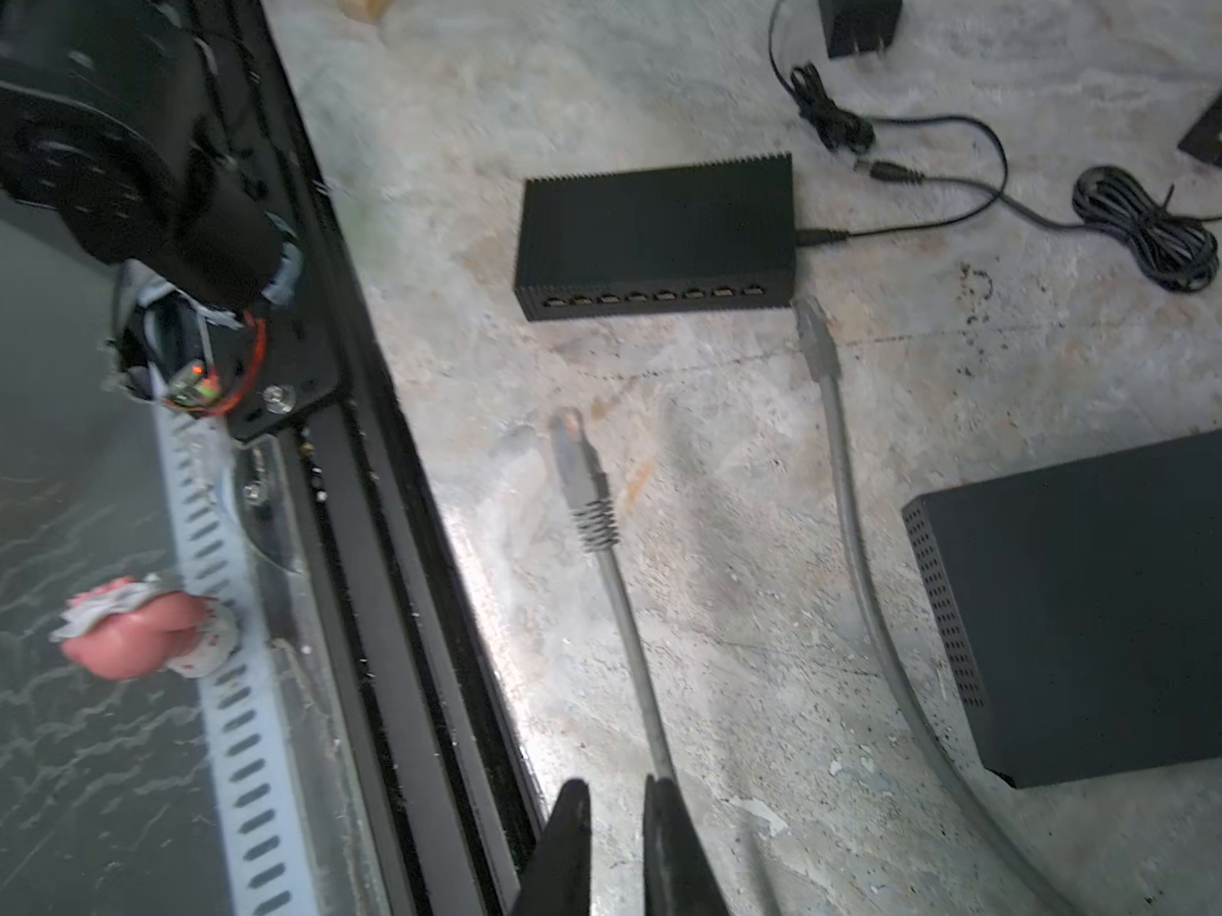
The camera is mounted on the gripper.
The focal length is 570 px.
<question>Horizontal position check: is the larger black box at (1169, 591) right or left of the switch at (655, 223) in the image?</question>
<answer>Right</answer>
<question>In the image, should the switch at (655, 223) move up or down to reach the larger black box at (1169, 591)?</question>
<answer>Down</answer>
